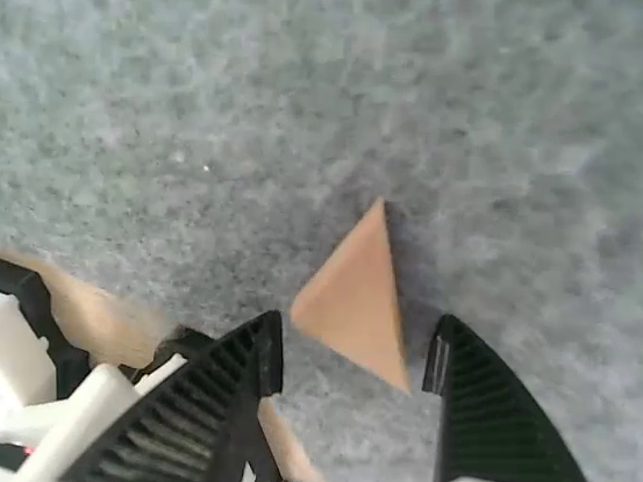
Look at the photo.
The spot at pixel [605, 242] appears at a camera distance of 10.6 cm.
